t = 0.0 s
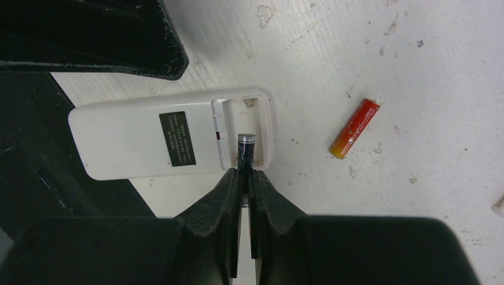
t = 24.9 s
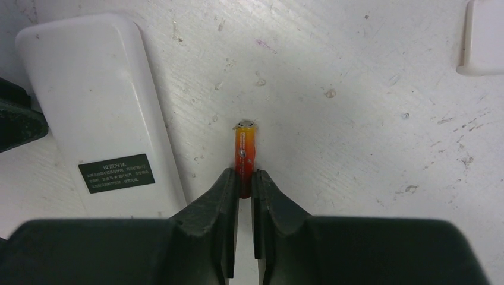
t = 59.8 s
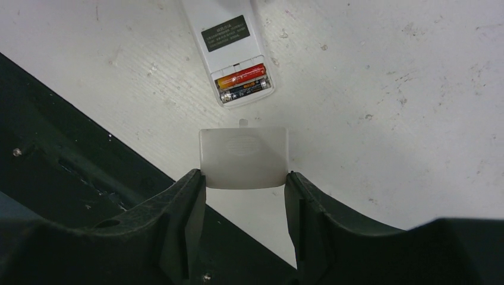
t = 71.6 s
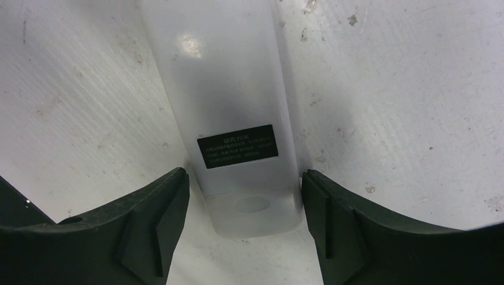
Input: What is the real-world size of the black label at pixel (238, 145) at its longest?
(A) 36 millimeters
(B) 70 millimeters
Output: A
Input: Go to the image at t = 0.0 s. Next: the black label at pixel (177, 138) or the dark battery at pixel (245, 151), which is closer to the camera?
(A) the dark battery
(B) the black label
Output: A
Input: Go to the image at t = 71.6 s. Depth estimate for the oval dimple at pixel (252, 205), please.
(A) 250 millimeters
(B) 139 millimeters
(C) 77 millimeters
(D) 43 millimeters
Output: B
